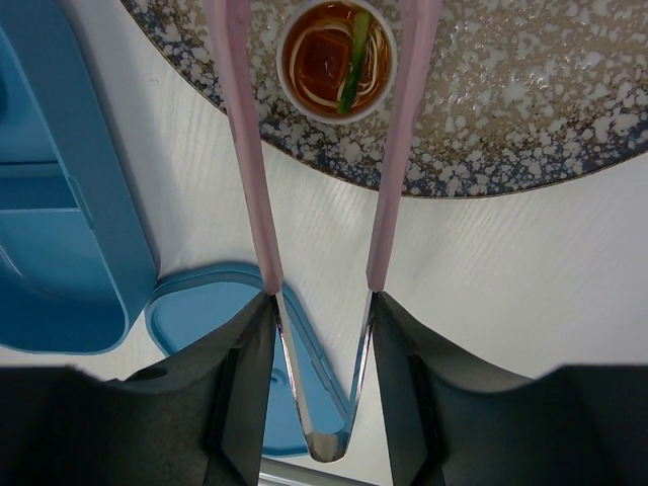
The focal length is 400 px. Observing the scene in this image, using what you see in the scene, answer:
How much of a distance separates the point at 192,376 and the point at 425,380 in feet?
0.14

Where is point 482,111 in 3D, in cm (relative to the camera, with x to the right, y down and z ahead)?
(6.5, -5.7, 16.5)

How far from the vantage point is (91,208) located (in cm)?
16.9

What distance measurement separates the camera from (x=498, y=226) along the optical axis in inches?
8.06

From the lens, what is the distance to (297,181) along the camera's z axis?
0.651 feet

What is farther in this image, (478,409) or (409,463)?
(409,463)

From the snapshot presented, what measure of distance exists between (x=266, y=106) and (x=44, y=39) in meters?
0.08

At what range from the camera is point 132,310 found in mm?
203

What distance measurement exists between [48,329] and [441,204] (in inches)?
9.19

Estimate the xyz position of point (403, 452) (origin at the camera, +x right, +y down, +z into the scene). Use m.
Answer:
(0.017, 0.046, 0.089)

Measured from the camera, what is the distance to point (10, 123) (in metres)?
0.19

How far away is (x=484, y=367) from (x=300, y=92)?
4.43 inches

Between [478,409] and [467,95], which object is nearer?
[478,409]

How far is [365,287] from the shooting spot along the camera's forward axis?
23.3 cm

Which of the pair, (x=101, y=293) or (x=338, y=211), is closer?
(x=338, y=211)

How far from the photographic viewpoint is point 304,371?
26.5cm

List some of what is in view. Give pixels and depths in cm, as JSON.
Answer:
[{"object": "small round noodle cup", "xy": [336, 62], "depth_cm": 14.0}, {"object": "blue lunch box", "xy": [62, 254], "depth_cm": 23.1}, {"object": "speckled plate", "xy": [527, 111], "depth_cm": 16.3}]

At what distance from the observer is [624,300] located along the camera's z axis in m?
0.23
